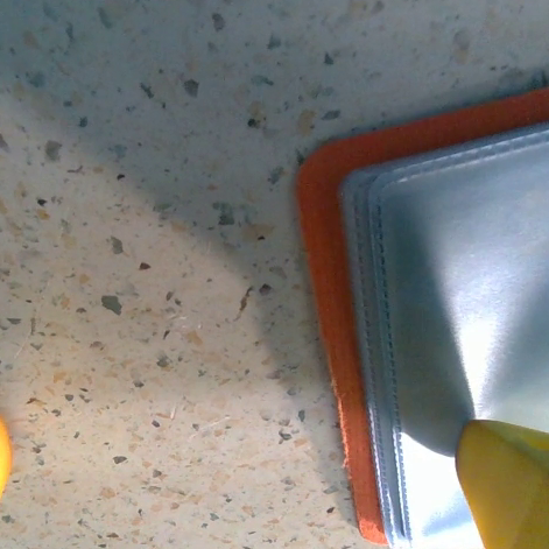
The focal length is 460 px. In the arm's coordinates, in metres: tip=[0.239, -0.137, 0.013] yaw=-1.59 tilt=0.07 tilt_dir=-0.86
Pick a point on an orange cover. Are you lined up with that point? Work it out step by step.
Orange cover: at (328, 166)
Spot straight below the gripper: (231, 424)
Offset right in the image ≈ 0.016 m
Offset up in the image ≈ 0.055 m
Image right, in the arm's axes = (cos(yaw), sin(yaw)) = (cos(-1.59), sin(-1.59)) = (-0.019, -1.000)
Image up, in the arm's axes = (-sin(yaw), cos(yaw)) = (1.000, -0.019)
Move = offset right × image right + offset up × image up = 0.016 × (-0.019, -1.000) + 0.055 × (1.000, -0.019) = (0.055, -0.017) m
Target = tip + move = (0.239, -0.137) + (0.055, -0.017) = (0.294, -0.154) m
Distance to move = √(0.055² + (-0.017)²) = 0.058 m
Lined up (within 0.02 m)? 0.058 ≥ 0.02, so no
